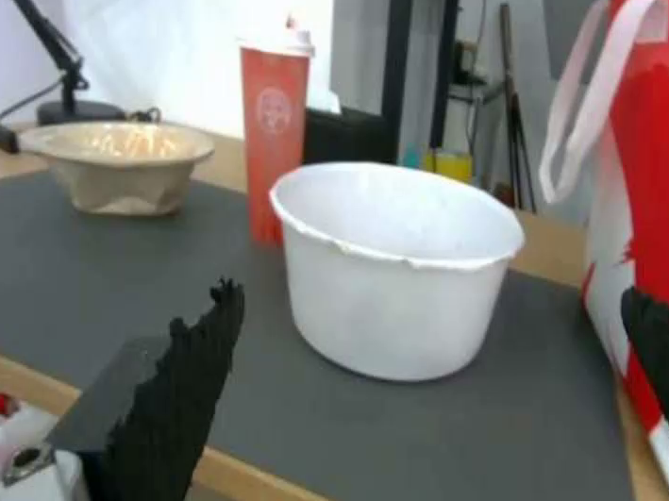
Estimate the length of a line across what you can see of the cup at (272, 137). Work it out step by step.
True span ~ 6.7 cm
Edge pixels: (244, 137), (303, 137)
Span in pixels = 303 - 244 = 59 px
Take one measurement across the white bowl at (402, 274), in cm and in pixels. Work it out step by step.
True span ~ 18.1 cm
Edge pixels: (284, 234), (493, 306)
Span in pixels = sqrt((493 - 284)**2 + (306 - 234)**2) = 221 px
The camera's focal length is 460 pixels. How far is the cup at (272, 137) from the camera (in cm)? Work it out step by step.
Distance from the camera = focal length * true span / span in pixels = 460 * 6.7 / 59 = 52.2 cm
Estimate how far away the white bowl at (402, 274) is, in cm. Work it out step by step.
Distance from the camera = focal length * true span / span in pixels = 460 * 18.1 / 221 = 37.7 cm
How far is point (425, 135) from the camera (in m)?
1.441
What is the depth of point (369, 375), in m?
0.383
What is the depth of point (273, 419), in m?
0.334
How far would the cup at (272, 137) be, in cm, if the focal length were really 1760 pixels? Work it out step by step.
Distance from the camera = focal length * true span / span in pixels = 1760 * 6.7 / 59 = 199.9 cm
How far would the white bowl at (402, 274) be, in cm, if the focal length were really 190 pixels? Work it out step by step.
Distance from the camera = focal length * true span / span in pixels = 190 * 18.1 / 221 = 15.6 cm
